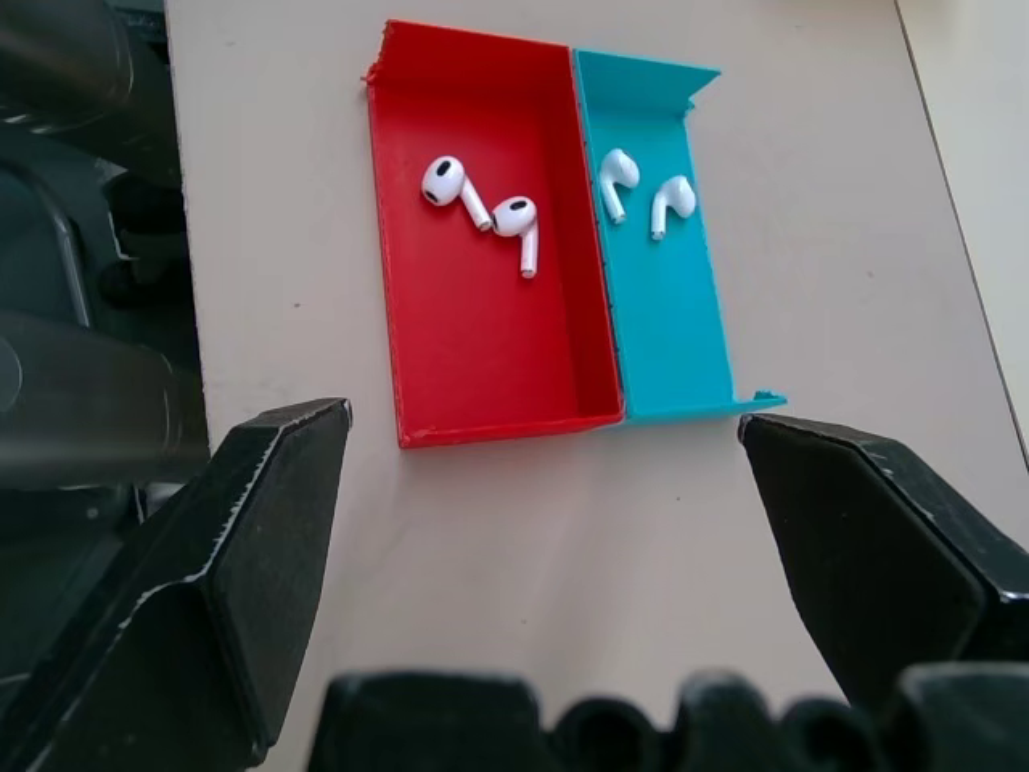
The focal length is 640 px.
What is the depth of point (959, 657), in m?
0.060
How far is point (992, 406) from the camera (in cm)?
33.7
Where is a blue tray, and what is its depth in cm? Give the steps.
Position in the image: (663, 293)
Edges: (651, 59), (707, 417)
Size in pixels = √((707 − 651)² + (417 − 59)²) = 362 px
Real size ≈ 15.2 cm
Distance = focal length × real size ÷ size in pixels = 640 × 15.2 ÷ 362 = 26.9 cm
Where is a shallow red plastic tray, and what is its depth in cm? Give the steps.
Position in the image: (502, 354)
Edges: (474, 33), (512, 436)
Size in pixels = √((512 − 474)² + (436 − 33)²) = 405 px
Real size ≈ 15.0 cm
Distance = focal length × real size ÷ size in pixels = 640 × 15.0 ÷ 405 = 23.7 cm
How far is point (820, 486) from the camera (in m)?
0.080
